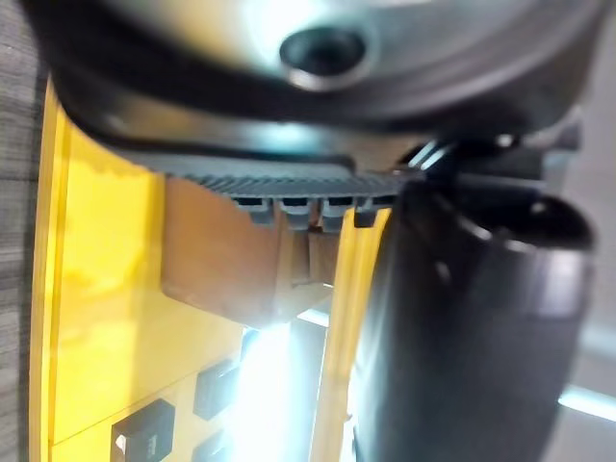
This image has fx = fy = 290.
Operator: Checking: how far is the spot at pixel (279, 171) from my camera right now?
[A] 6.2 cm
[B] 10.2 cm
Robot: A
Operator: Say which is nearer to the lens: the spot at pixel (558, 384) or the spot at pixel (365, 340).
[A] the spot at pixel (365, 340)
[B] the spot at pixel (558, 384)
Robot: B
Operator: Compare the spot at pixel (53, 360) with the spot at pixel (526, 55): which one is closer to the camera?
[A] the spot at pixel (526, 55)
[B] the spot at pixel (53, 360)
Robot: A
